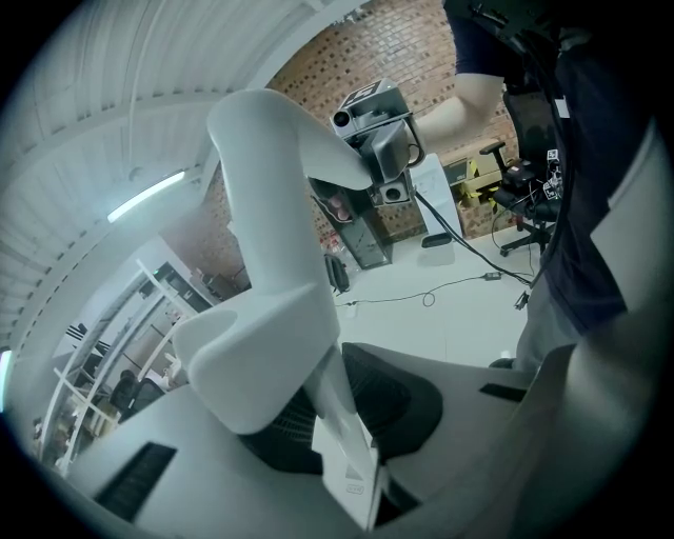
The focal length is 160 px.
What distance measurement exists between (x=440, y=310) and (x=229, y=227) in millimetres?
3747

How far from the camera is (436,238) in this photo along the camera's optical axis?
1.263 meters

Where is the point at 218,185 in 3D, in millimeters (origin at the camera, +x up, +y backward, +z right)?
(1414, -2343, -2045)

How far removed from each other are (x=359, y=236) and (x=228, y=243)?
3.253m

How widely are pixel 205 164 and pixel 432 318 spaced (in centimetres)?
382.9

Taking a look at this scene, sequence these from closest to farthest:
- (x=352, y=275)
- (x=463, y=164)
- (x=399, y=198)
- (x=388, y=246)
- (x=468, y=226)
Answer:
(x=399, y=198), (x=463, y=164), (x=468, y=226), (x=388, y=246), (x=352, y=275)

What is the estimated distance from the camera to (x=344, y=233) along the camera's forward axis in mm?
1678

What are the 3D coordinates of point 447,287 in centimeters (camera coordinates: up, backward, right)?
(-19.1, -108.5, 90.8)

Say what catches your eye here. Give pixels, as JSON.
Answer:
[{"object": "thin white plate", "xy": [349, 454]}]

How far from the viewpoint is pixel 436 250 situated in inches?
47.60

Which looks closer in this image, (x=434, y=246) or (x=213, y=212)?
(x=434, y=246)

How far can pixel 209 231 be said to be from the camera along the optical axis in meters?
3.315

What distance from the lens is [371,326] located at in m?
1.261

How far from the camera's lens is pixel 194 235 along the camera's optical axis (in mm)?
3689

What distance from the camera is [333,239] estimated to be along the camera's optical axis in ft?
6.128

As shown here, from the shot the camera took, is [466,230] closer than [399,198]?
No

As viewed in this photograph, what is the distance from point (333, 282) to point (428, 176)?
1.450 meters

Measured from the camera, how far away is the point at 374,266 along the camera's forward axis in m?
1.851
